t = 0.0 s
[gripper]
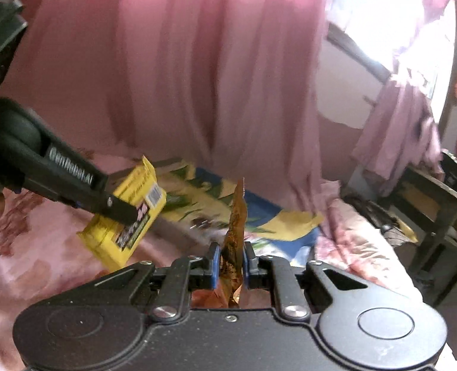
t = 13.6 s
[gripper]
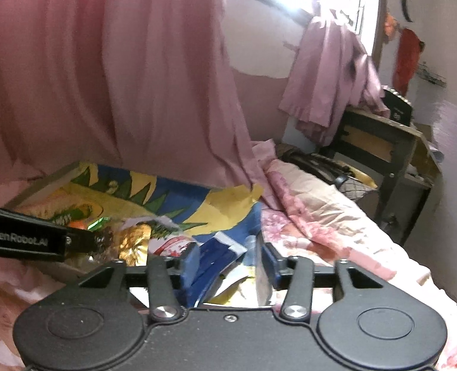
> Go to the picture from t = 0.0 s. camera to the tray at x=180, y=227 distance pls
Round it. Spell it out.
Twenty-eight centimetres.
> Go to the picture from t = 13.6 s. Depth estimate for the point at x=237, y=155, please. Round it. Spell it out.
Fifty centimetres.
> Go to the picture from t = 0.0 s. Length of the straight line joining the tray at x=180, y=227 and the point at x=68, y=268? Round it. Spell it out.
Fifteen centimetres.
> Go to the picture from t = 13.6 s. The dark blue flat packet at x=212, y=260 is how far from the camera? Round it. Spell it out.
Twenty-one centimetres.
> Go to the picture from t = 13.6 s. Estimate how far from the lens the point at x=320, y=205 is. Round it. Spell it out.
Thirty-nine centimetres.
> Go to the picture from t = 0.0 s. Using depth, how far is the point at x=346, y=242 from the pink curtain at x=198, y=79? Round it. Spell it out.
Fifty-three centimetres.
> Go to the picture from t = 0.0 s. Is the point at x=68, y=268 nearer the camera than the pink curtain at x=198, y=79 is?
Yes.
